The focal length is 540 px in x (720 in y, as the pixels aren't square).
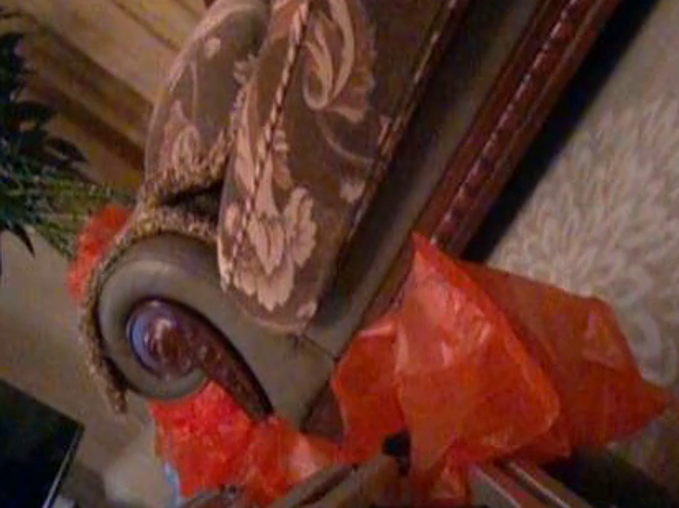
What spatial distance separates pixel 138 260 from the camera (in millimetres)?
1007

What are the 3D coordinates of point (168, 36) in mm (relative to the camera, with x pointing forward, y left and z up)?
(2419, 741, 711)

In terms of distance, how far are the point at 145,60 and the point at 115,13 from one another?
18.0 cm

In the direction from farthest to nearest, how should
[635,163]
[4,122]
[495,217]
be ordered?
1. [4,122]
2. [495,217]
3. [635,163]

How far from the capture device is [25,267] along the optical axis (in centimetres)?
241.0

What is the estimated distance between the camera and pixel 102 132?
260.6 centimetres

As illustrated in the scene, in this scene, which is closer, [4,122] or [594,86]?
[594,86]

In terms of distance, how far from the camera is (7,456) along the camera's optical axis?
2.14 metres

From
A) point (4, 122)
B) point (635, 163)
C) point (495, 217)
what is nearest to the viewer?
point (635, 163)

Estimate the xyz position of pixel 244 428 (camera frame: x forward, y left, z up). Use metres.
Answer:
(1.206, 0.210, -0.293)

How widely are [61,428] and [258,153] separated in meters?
1.85

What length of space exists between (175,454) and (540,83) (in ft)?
4.17

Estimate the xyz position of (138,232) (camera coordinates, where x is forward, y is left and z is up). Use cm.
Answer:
(100.1, 36.1, 2.8)

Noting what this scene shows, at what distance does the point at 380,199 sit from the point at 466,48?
22.2 centimetres

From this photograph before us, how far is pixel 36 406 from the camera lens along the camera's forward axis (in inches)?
87.56

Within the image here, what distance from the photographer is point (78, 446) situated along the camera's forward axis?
2.26 metres

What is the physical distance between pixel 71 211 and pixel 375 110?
177.8cm

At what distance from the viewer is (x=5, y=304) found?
92.96 inches

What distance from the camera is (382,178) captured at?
0.85 meters

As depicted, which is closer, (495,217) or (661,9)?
(661,9)

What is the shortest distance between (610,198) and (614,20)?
0.29 metres

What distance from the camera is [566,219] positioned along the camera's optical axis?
76.1 centimetres
